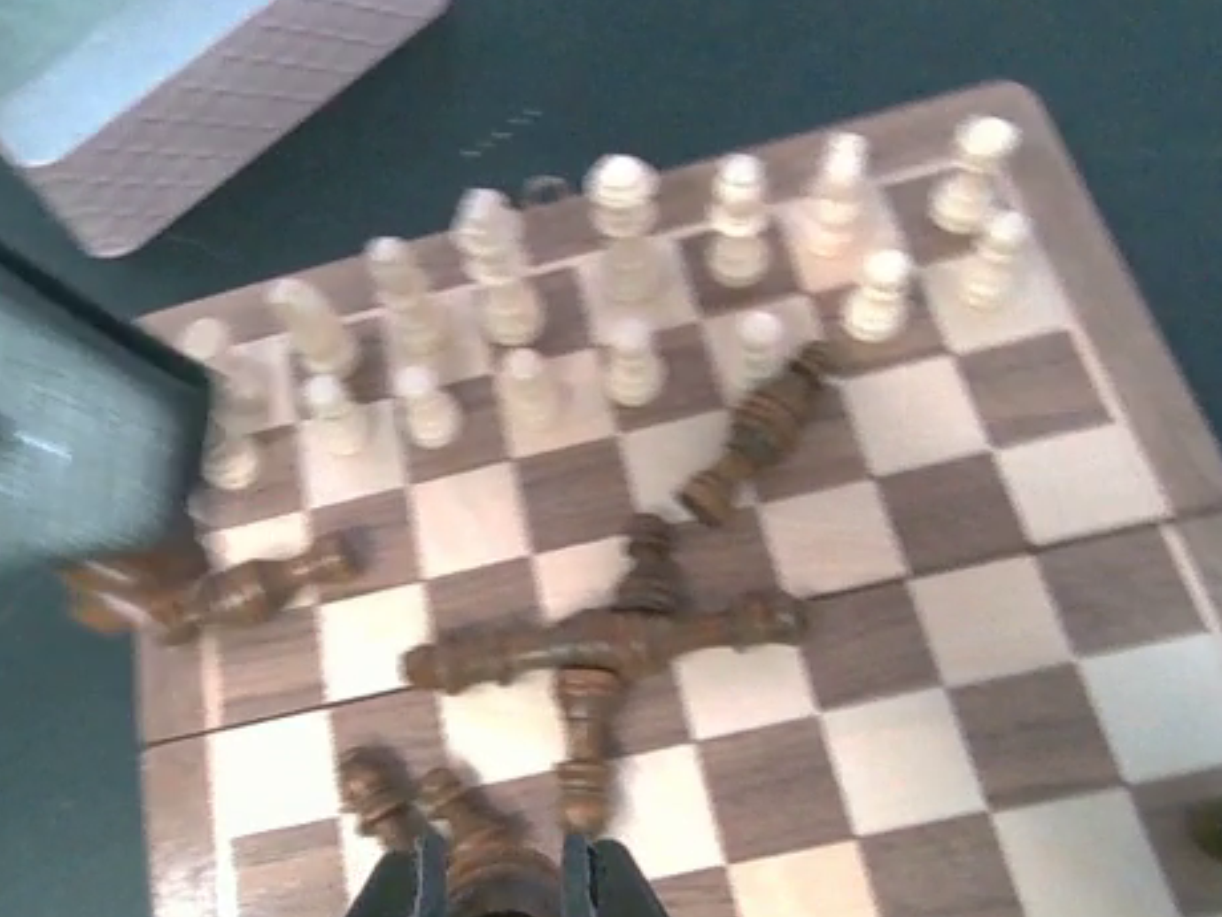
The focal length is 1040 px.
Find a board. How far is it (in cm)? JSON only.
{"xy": [896, 822], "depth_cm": 24.1}
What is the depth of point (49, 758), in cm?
31.7
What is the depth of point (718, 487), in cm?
26.6
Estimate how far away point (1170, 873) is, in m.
0.23
